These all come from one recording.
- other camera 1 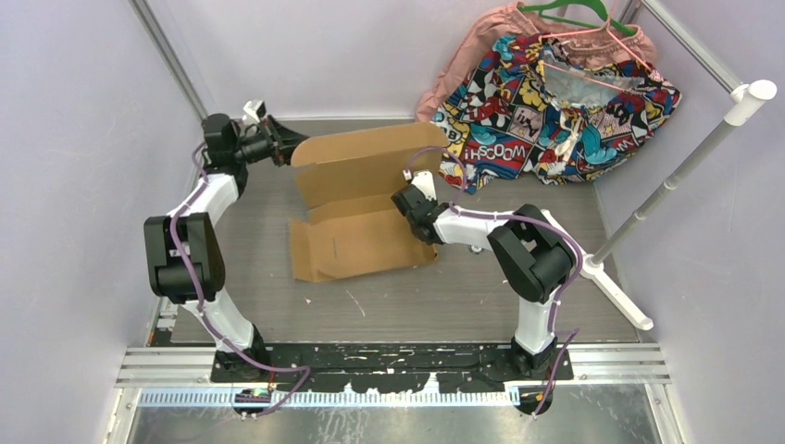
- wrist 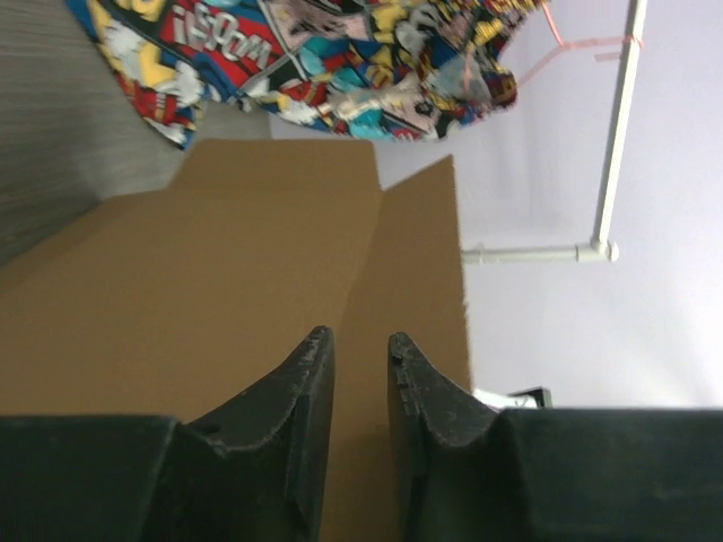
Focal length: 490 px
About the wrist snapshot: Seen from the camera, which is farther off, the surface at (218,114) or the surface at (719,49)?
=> the surface at (719,49)
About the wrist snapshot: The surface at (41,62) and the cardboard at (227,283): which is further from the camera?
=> the surface at (41,62)
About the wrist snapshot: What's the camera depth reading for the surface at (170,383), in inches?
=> roughly 7.5 in
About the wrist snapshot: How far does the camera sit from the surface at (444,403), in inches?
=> roughly 3.3 in
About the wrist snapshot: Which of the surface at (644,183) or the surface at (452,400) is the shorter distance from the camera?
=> the surface at (452,400)
